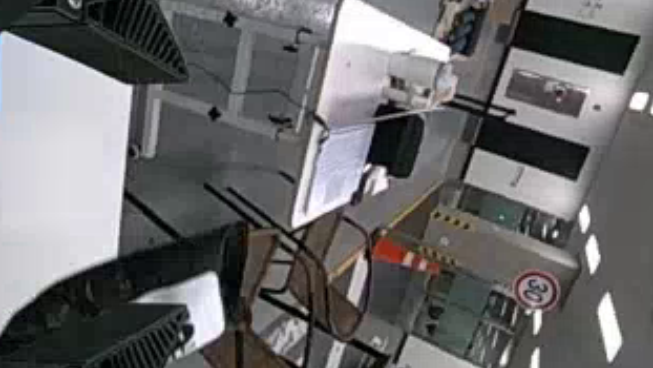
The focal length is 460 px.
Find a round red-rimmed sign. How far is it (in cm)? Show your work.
Location: (536, 284)
Edge pixels: (513, 291), (559, 291)
Size in the image = 559 − 513 = 46 px
True size ≈ 44.5 cm
Depth = focal length × true size / size in the image = 460 × 44.5 / 46 = 445.0 cm
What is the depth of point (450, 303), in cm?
1002.6
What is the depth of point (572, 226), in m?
8.982
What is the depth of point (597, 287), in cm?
597.6
